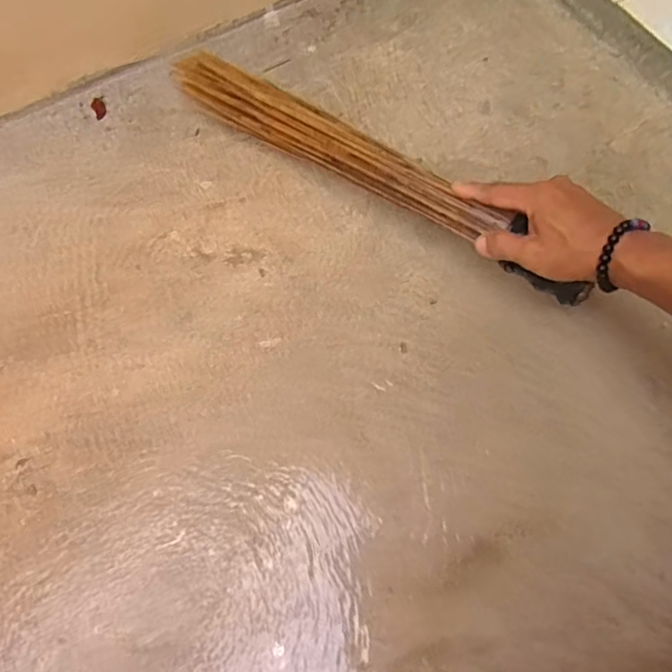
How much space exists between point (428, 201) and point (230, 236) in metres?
0.208

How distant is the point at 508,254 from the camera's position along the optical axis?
0.458 m

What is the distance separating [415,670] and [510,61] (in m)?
0.640

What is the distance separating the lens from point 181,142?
617mm

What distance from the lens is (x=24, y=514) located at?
18.58 inches

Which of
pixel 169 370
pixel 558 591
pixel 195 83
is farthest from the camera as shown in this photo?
pixel 195 83

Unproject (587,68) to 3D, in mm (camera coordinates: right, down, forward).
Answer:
(295, -315, 648)

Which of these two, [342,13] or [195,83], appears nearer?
[195,83]

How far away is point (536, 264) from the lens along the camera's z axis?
44.4 cm

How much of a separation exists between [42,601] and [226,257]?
343 mm

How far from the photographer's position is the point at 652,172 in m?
0.594

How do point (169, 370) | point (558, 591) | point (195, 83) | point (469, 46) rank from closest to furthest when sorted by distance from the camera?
point (558, 591) → point (169, 370) → point (195, 83) → point (469, 46)

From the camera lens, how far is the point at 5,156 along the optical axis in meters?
0.604

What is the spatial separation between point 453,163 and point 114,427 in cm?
44.3

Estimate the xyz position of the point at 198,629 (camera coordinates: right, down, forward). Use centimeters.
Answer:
(-11.0, 23.4, 44.1)

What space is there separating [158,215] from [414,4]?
42.3cm

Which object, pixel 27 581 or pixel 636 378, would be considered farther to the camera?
pixel 636 378

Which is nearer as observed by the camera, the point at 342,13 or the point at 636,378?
the point at 636,378

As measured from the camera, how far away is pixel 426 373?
0.520m

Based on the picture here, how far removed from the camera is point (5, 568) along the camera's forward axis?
0.457 meters

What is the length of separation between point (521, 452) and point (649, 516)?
114 mm

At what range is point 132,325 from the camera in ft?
1.758

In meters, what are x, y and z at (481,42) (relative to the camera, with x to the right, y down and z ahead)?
(0.175, -0.354, 0.663)
